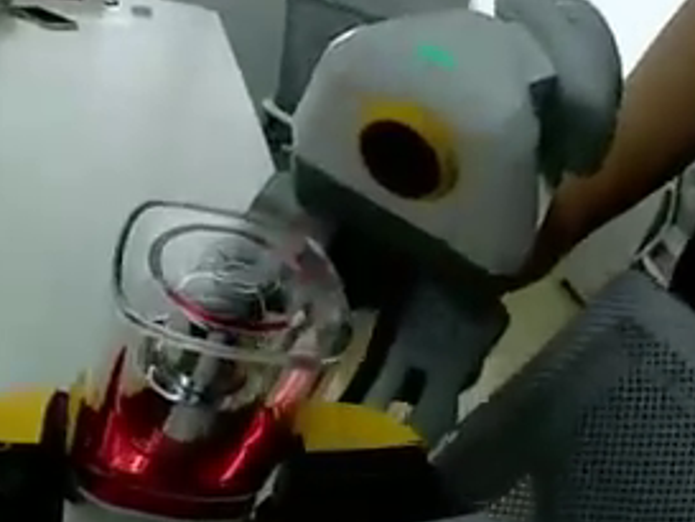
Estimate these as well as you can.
**What's the z-distance of the surface at (14,131) from the camera?
A. 28 centimeters
B. 67 centimeters
C. 43 centimeters
D. 105 centimeters**
C

**At what distance from the camera does the surface at (80,21) appear?
A. 91 centimeters
B. 46 centimeters**
A

**Compared with the surface at (90,3), is the surface at (467,166) closer to the camera?
A. No
B. Yes**
B

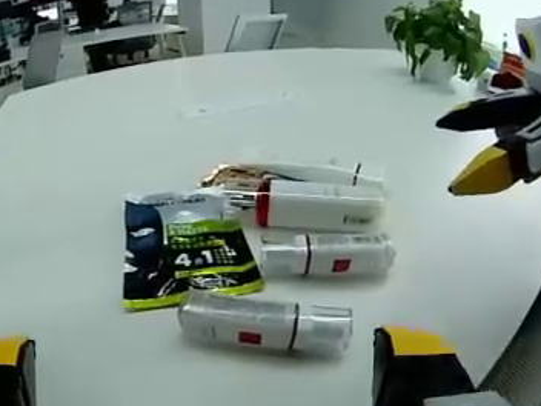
**What's the z-distance of the surface at (378,103) from the camera?
A. 110 centimeters
B. 71 centimeters**
B

**At what distance from the camera does the surface at (143,226) appear?
A. 31 centimeters
B. 16 centimeters
C. 63 centimeters**
A

**Compared with the surface at (409,360), is the surface at (343,228) closer to the camera?
A. Yes
B. No**
B

